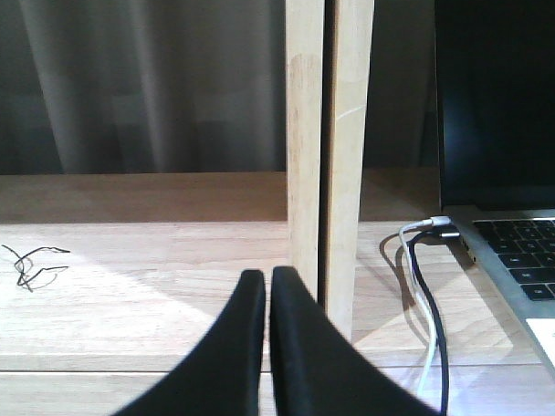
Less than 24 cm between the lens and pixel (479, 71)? Nope.
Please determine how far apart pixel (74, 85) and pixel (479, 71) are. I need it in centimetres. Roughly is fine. 49 cm.
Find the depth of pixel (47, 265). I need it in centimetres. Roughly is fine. 41 cm.
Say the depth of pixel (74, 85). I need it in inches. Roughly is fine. 23 in.
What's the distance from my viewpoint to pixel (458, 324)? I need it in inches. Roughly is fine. 13 in.
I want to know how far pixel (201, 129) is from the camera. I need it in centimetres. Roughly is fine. 64 cm.
